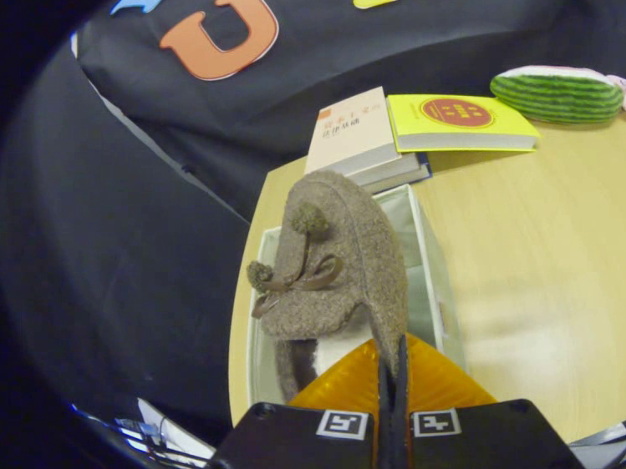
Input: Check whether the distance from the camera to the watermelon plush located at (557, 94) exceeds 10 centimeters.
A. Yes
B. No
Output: A
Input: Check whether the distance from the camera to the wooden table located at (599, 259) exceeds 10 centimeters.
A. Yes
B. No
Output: A
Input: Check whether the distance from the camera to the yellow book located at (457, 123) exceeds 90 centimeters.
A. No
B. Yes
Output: A
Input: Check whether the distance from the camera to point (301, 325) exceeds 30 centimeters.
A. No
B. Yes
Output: A
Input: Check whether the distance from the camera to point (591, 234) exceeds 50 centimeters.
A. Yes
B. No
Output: B
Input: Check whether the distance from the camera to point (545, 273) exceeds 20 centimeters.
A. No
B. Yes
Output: B
